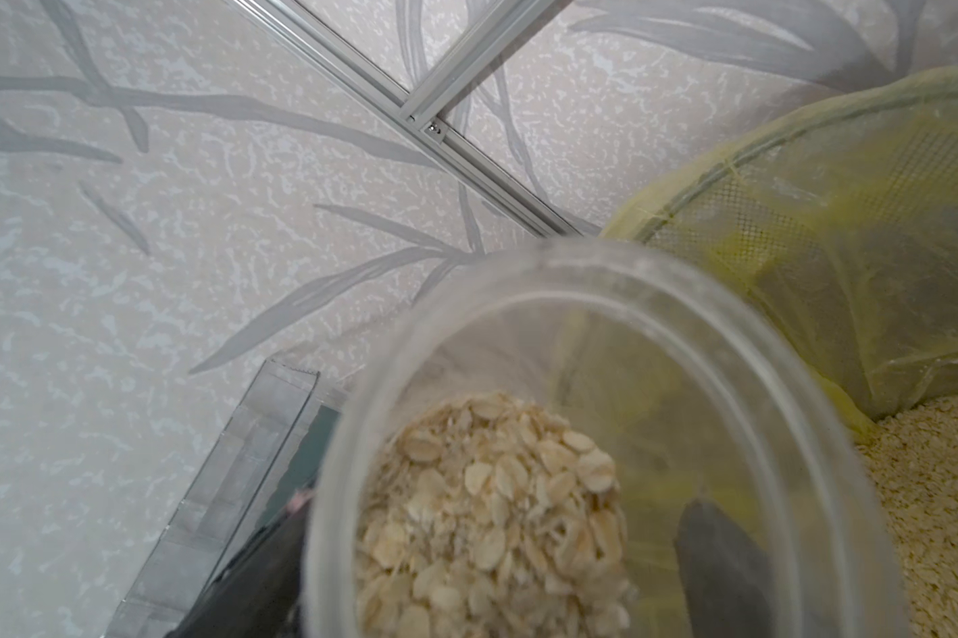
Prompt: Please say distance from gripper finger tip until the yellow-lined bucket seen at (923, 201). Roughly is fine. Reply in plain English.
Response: Around 24 cm, I'd say.

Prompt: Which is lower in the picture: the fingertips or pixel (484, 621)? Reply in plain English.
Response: Pixel (484, 621) is lower in the picture.

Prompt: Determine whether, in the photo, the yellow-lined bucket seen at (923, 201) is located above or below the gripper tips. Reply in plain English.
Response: In the photo, the yellow-lined bucket seen at (923, 201) is above the gripper tips.

